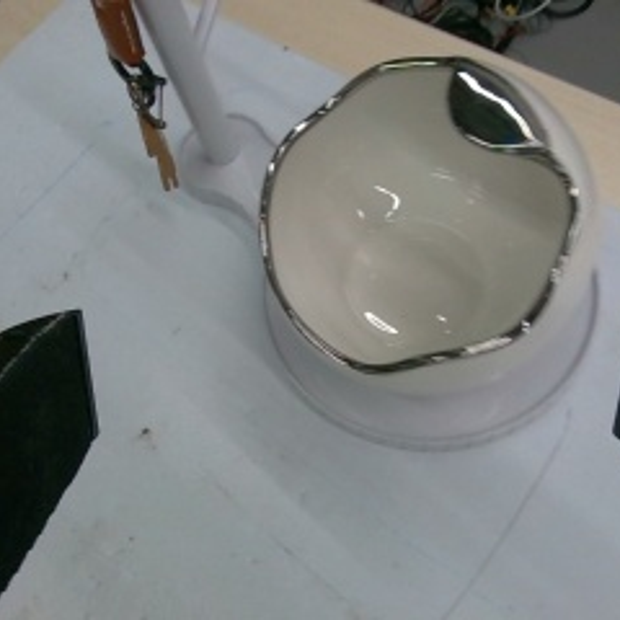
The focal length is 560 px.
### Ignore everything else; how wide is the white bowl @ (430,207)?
126 millimeters

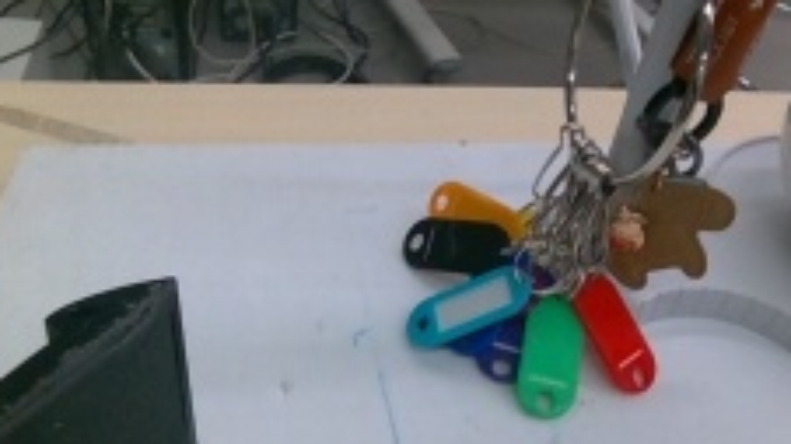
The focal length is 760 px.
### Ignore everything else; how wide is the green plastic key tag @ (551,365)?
20 millimeters

